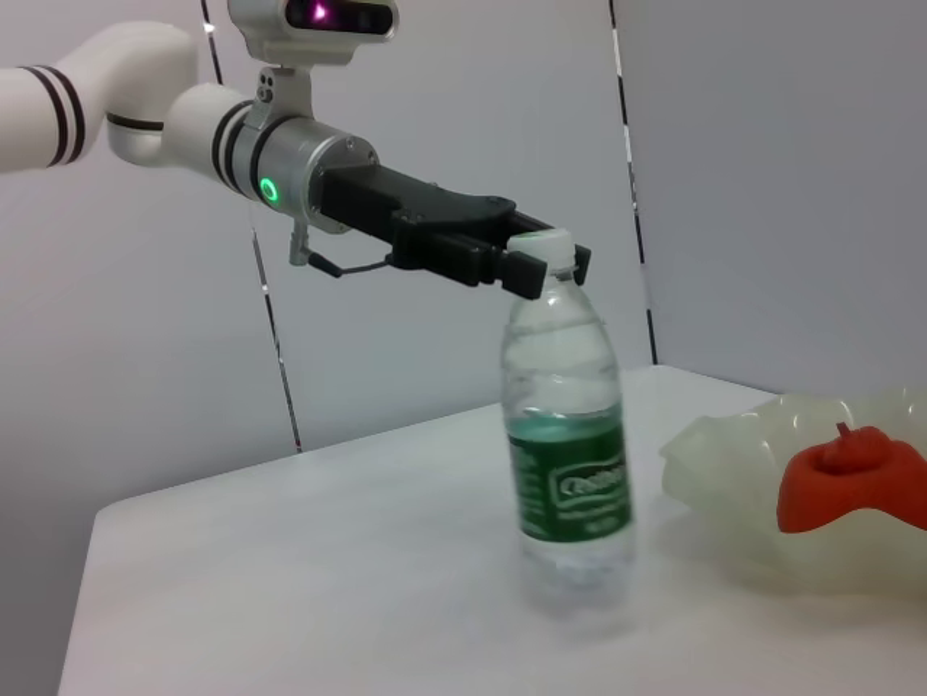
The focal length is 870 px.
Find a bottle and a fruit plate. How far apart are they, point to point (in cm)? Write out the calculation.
Bottle: at (561, 392), depth ≈ 44.1 cm
Fruit plate: at (726, 463), depth ≈ 57.0 cm
Gap in the image plane ≈ 13.0 cm
Depth gap = 57.0 - 44.1 = 12.9 cm
Straight-line distance = √(gap in the image plane² + depth gap²) = √(13.0² + 12.9²) = 18.3 cm
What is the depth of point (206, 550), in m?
0.67
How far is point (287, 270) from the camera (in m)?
0.89
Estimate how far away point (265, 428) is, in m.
0.91
